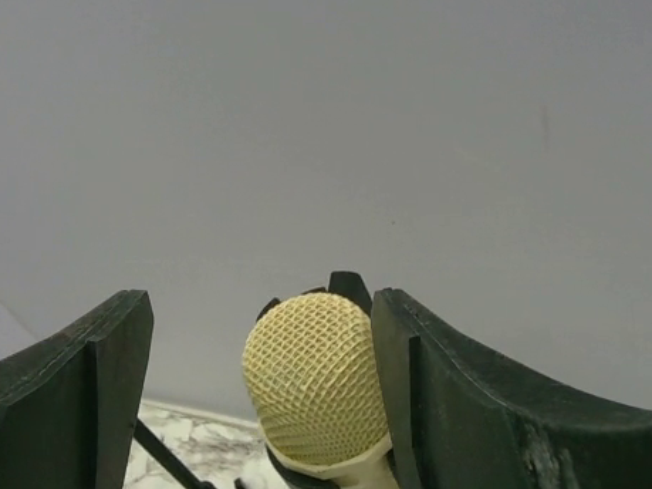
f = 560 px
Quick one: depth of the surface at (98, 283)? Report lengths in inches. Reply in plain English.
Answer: 21 inches or so.
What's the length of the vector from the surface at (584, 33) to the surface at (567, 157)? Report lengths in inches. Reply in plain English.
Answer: I get 2 inches.
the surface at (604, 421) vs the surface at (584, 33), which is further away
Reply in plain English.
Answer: The farther one is the surface at (584, 33).
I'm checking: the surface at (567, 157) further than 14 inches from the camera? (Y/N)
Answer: N
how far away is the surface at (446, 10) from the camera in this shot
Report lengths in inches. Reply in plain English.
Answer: It's roughly 9 inches from the lens.
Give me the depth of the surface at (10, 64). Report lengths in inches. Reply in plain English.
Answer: Maybe 14 inches.
